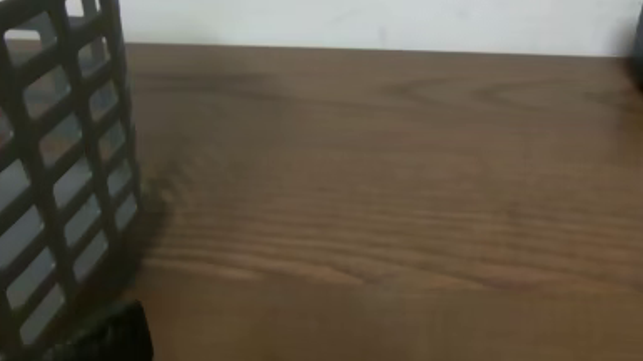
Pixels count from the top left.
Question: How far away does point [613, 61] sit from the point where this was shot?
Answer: 0.551 m

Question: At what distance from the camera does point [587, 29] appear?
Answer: 0.547 m

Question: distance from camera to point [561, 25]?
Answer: 0.550 m

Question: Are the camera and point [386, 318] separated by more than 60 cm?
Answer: no

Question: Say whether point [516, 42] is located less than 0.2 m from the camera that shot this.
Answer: no

